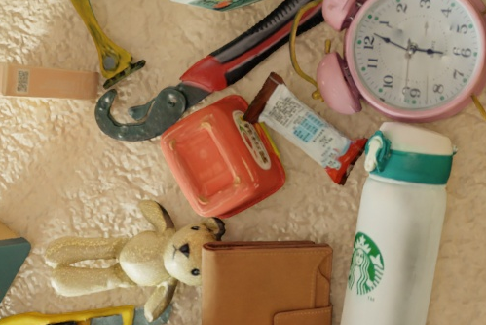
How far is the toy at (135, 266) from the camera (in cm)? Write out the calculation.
Opposite edges: (52, 241), (200, 284)
Physical size ≈ 13.1 cm
Apparent size = √((200 - 52)² + (284 - 241)²) = 154 px
Focal length ≈ 890 px
Depth = focal length × physical size / apparent size = 890 × 13.1 / 154 = 75.7 cm
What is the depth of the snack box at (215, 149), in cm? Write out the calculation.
Opposite edges: (196, 111), (249, 208)
Physical size ≈ 9.0 cm
Apparent size = √((249 - 196)² + (208 - 111)²) = 111 px
Depth = focal length × physical size / apparent size = 890 × 9.0 / 111 = 72.2 cm
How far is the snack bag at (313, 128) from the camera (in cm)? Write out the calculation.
Opposite edges: (256, 94), (355, 162)
Physical size ≈ 9.6 cm
Apparent size = √((355 - 256)² + (162 - 94)²) = 120 px
Depth = focal length × physical size / apparent size = 890 × 9.6 / 120 = 71.2 cm
